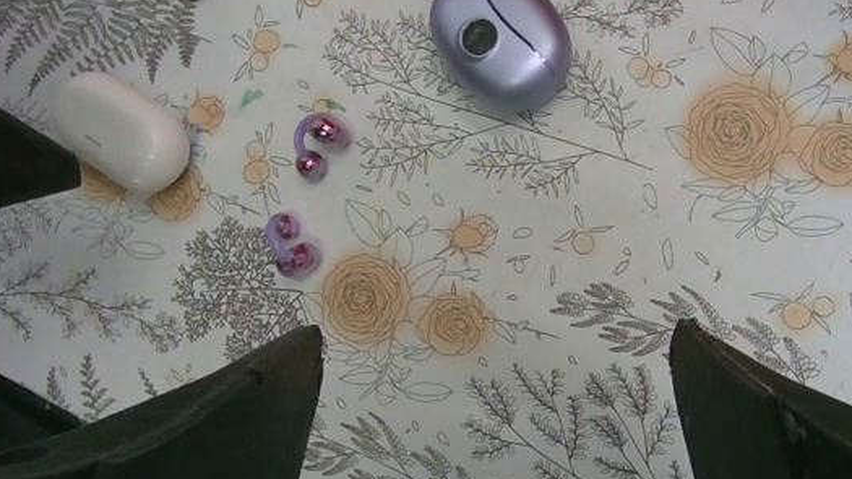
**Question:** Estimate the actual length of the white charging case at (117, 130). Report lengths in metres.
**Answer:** 0.066 m.

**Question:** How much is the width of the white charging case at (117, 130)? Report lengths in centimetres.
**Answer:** 3.7 cm.

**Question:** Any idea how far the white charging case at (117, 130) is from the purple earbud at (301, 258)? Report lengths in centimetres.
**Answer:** 10.0 cm.

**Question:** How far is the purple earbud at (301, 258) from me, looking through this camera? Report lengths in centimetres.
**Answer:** 27.2 cm.

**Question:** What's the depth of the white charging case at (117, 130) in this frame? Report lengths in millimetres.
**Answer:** 276 mm.

